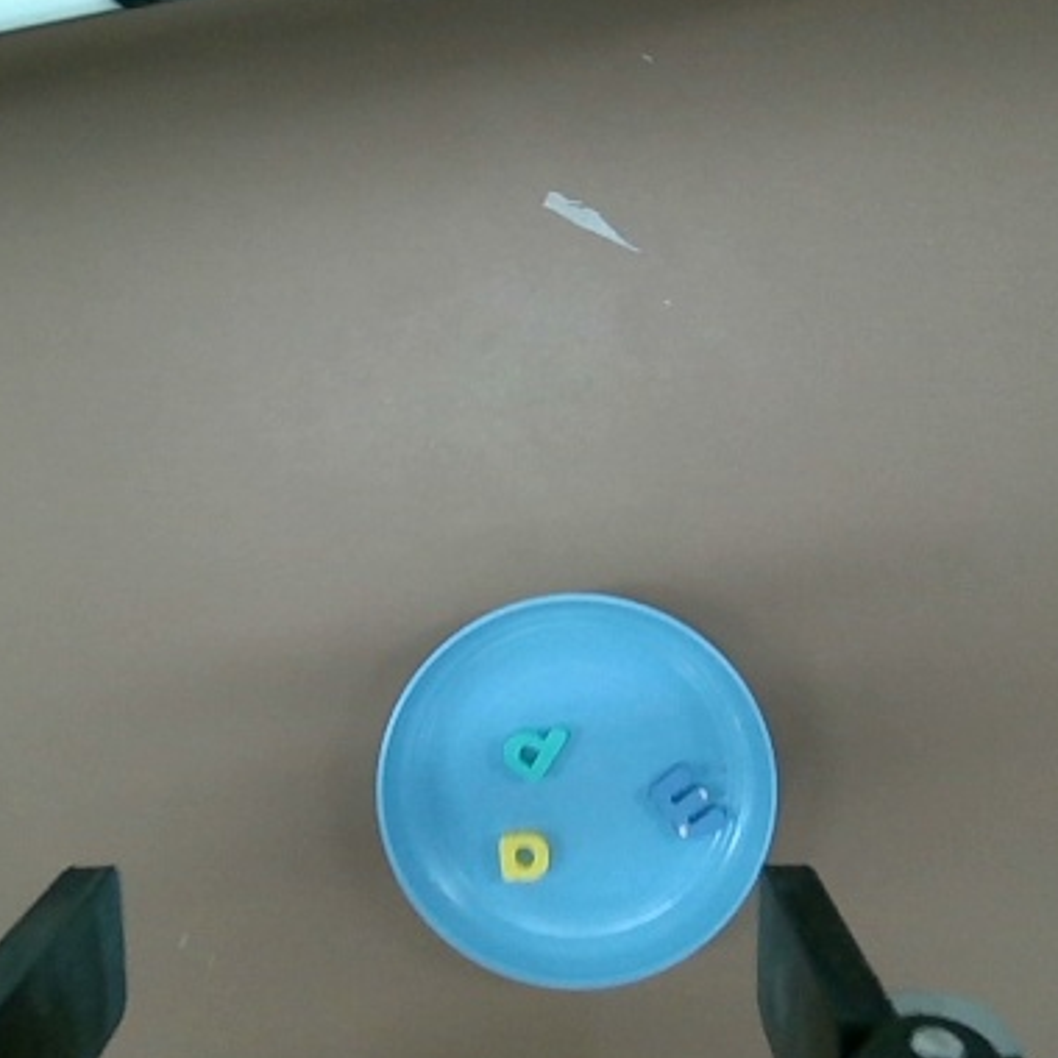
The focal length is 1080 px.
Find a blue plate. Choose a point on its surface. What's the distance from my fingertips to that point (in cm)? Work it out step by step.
Where the fingertips would meet: pixel (444, 890), depth ≈ 16.4 cm
Blue plate: pixel (574, 792), depth ≈ 55.1 cm
Forward = object depth − fingertip depth = 55.1 − 16.4 = 38.7 cm
Right of the fingertips ≈ 4.2 cm
Down from the fingertips ≈ 9.6 cm
Distance = √(forward² + right² + down²) = √(38.7² + 4.2² + 9.6²) = 40.1 cm
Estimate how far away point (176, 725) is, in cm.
56.1
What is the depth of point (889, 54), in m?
0.548
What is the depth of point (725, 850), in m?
0.542
